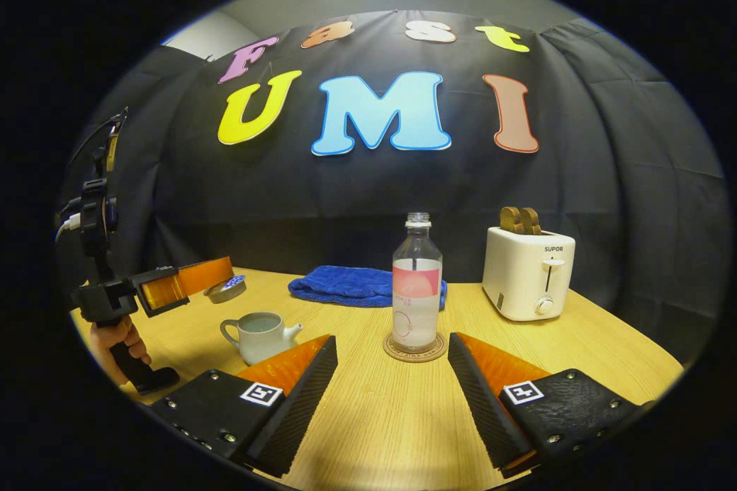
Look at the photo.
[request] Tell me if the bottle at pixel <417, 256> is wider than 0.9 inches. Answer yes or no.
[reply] yes
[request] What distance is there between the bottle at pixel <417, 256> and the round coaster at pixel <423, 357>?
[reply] ~5.6 inches
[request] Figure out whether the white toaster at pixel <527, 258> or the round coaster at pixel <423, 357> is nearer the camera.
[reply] the round coaster
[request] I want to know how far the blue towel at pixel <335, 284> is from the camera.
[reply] ~16.5 inches
